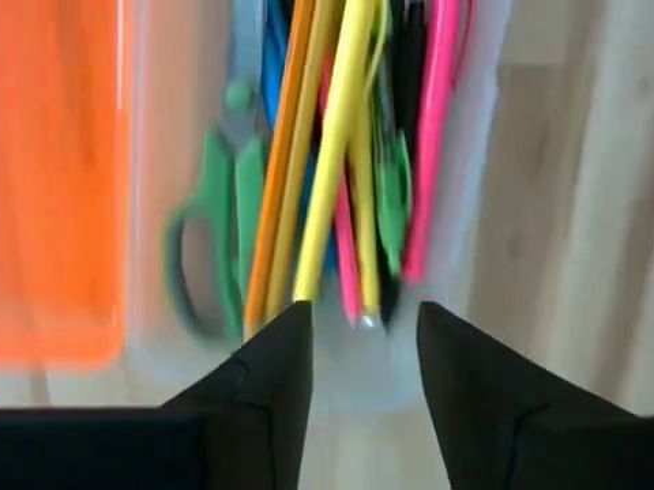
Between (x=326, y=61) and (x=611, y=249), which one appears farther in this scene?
(x=611, y=249)

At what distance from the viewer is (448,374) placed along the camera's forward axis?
0.083m

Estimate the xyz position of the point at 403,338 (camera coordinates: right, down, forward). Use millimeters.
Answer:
(38, 47, 220)

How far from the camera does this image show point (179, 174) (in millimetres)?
194

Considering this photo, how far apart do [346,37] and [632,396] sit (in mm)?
227

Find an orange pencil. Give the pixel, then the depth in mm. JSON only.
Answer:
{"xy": [282, 149], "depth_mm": 175}

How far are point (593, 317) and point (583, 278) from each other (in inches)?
0.87

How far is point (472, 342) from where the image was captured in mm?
81

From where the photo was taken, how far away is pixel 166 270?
20.2cm

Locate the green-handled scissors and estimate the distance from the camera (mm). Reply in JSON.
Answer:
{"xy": [213, 217], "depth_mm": 188}

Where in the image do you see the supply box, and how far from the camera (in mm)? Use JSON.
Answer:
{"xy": [342, 177], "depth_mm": 182}

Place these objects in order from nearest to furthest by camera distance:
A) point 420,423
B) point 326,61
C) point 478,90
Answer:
1. point 326,61
2. point 478,90
3. point 420,423

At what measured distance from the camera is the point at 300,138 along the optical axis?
0.572 ft

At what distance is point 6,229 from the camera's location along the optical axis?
0.202 metres

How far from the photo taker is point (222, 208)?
18.6 centimetres

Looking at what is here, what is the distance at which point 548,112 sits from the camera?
0.628 ft

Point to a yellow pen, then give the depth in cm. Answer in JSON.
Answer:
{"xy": [331, 146], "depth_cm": 17.6}

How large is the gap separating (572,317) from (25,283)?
26.6cm

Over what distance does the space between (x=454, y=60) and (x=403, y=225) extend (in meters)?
0.070

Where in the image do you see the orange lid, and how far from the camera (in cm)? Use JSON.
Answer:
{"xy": [10, 177], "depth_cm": 19.5}

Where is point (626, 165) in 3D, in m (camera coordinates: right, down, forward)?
(0.135, -0.036, 0.196)

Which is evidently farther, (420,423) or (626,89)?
(420,423)

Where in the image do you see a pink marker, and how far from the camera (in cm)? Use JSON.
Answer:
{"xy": [433, 136], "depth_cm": 18.1}
